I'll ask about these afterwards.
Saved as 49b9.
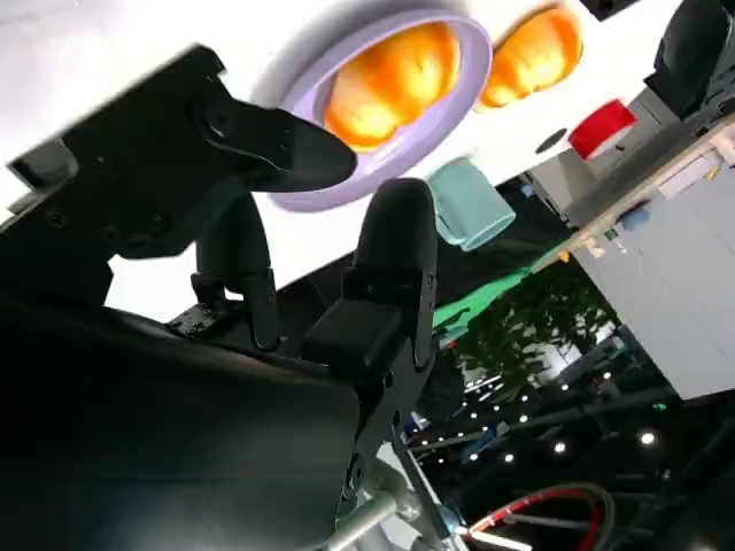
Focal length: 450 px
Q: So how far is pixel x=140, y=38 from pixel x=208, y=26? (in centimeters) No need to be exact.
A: About 3 cm, straight-line.
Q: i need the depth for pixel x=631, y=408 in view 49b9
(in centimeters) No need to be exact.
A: Somewhere near 409 cm.
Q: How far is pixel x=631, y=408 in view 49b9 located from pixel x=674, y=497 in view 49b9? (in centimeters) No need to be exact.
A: Looks like 105 cm.
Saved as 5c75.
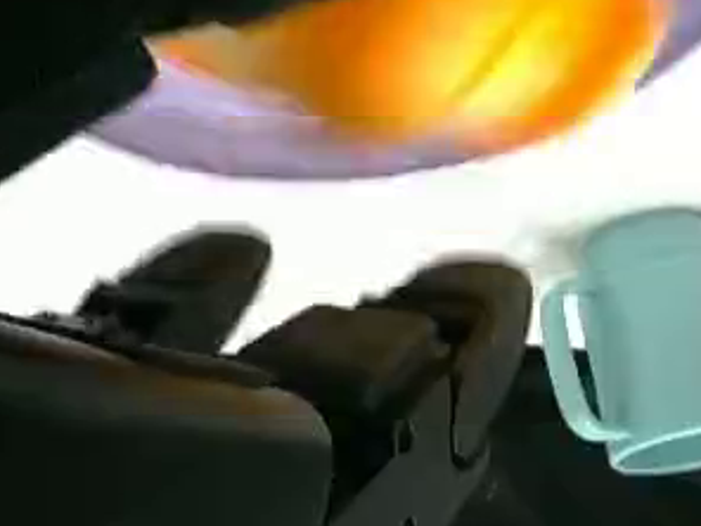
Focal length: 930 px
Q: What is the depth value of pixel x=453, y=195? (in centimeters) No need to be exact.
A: The camera is 36 cm from pixel x=453, y=195.
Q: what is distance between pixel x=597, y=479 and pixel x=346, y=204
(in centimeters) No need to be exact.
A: Straight line: 61 cm.
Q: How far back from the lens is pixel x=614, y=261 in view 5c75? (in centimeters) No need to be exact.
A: It's roughly 39 cm from the lens.
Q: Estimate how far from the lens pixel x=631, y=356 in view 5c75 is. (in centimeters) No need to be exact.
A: Pixel x=631, y=356 in view 5c75 sits about 38 cm away.
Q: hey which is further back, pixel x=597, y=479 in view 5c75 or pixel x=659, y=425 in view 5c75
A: Pixel x=597, y=479 in view 5c75 is farther.
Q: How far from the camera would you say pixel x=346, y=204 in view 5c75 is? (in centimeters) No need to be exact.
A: That's 35 cm.
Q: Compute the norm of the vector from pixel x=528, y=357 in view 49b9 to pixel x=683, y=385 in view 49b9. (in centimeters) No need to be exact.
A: Approximately 184 cm.
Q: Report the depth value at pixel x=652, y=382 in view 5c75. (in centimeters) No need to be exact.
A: Somewhere near 37 cm.
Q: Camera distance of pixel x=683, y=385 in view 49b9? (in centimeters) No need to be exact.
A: 239 cm from the camera.
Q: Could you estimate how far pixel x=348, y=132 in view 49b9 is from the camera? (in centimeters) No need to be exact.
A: I'd estimate 31 cm.
